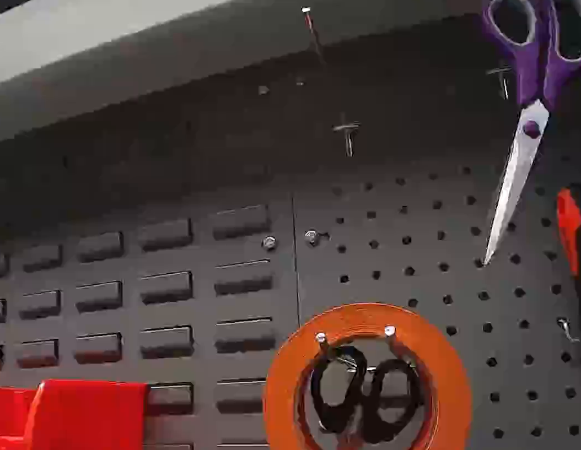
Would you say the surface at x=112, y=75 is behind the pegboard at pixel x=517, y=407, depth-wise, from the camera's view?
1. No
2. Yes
2
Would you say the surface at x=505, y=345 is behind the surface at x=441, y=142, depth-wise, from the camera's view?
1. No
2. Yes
1
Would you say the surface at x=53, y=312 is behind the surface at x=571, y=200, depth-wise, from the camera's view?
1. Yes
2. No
1
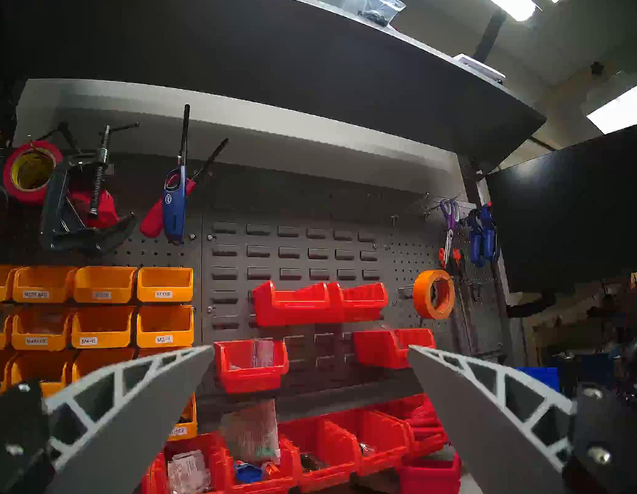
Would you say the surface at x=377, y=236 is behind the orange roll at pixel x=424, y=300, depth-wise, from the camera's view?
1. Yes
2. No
1
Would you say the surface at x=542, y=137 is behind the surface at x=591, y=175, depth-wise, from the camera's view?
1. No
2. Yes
2
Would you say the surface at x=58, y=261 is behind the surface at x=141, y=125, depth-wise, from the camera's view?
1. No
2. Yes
1
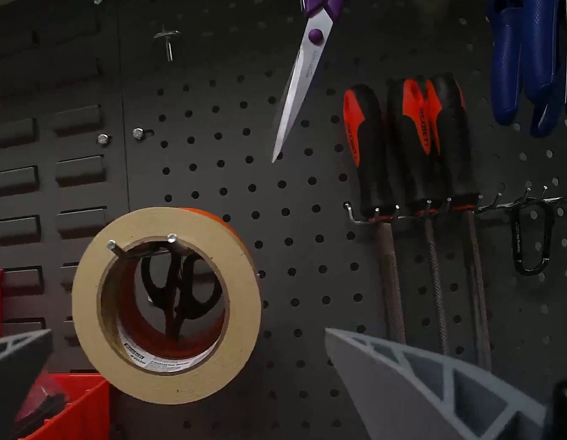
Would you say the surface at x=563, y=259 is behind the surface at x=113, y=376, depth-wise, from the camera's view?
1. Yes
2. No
1
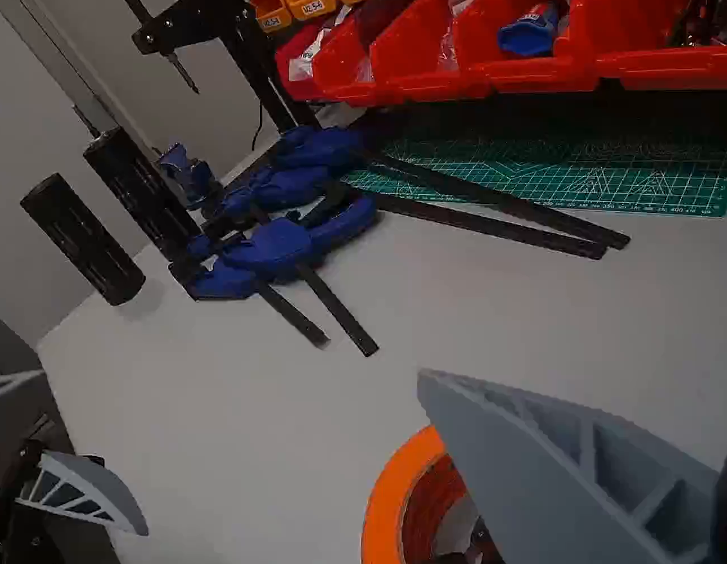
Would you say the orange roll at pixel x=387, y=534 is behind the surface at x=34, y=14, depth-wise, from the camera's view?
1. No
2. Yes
1
